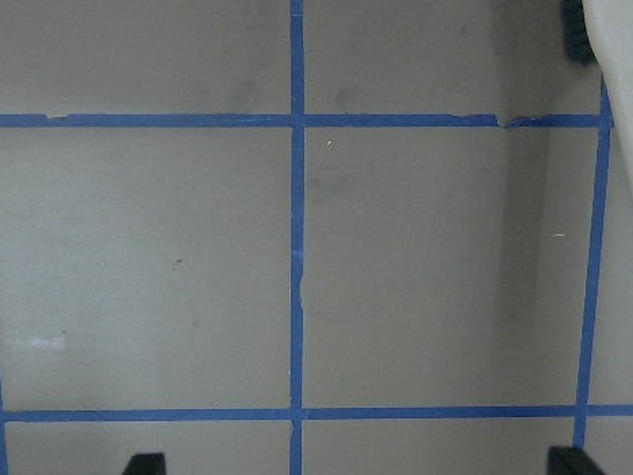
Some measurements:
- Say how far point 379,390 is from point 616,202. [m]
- 0.242 m
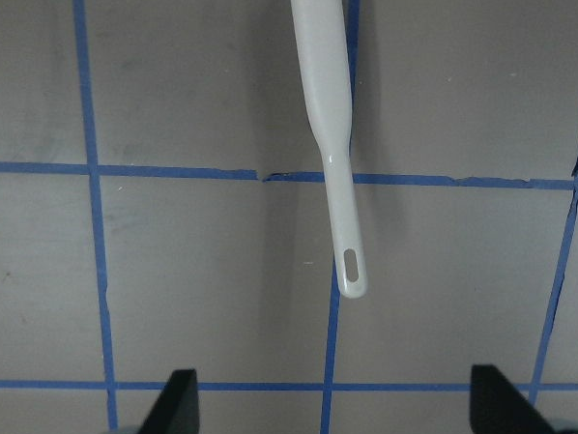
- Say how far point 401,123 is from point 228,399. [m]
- 0.352 m
